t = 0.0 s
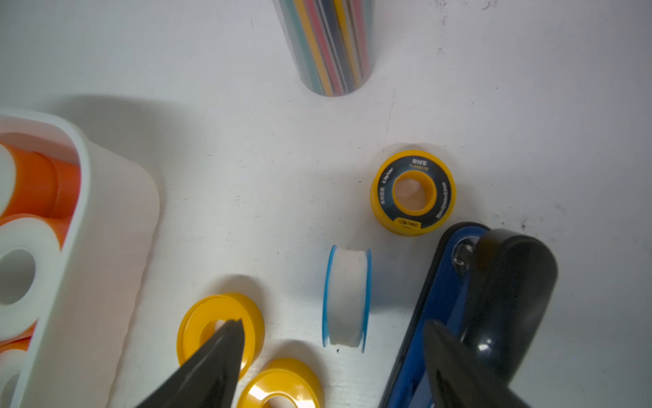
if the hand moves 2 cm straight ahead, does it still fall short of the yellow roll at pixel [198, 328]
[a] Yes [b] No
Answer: [a]
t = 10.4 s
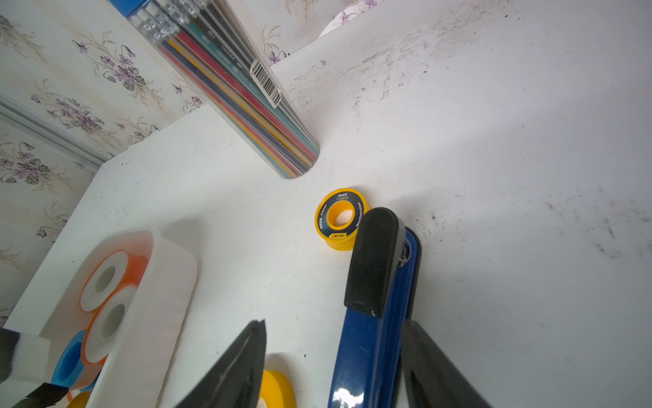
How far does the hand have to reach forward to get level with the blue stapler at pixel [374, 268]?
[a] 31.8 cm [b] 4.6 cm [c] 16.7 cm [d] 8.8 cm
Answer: [b]
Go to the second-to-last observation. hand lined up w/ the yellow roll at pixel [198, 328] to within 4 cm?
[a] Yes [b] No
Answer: [b]
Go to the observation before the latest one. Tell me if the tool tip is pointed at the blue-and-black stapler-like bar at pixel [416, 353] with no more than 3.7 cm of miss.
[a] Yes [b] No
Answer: [b]
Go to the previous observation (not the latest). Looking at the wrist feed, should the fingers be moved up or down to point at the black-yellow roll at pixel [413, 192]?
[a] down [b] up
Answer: [b]
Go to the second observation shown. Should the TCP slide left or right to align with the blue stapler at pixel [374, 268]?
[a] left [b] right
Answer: [b]
